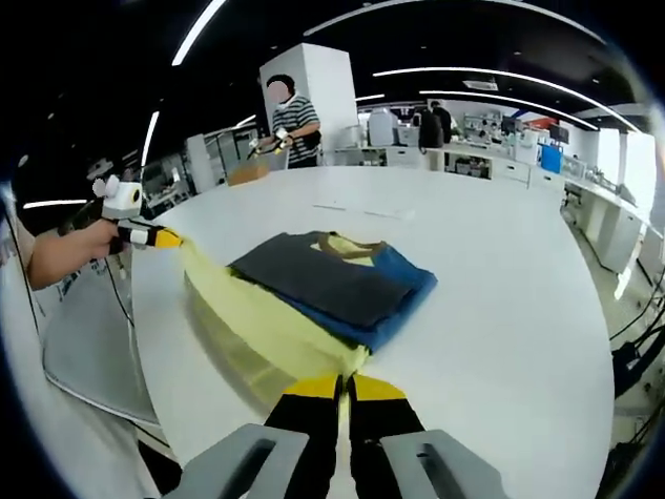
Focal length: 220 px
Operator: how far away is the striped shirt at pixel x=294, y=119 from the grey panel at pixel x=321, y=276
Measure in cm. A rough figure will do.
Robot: They're about 162 cm apart.
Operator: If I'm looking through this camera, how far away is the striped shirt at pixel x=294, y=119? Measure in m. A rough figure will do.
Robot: The camera is 1.51 m from the striped shirt at pixel x=294, y=119.
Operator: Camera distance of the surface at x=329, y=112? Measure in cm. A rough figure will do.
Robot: Looks like 275 cm.
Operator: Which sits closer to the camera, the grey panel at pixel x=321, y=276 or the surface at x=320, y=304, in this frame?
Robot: I'd say the surface at x=320, y=304.
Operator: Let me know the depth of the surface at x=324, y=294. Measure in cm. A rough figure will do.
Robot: 29 cm.
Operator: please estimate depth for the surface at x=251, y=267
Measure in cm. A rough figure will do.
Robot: The surface at x=251, y=267 sits about 37 cm away.
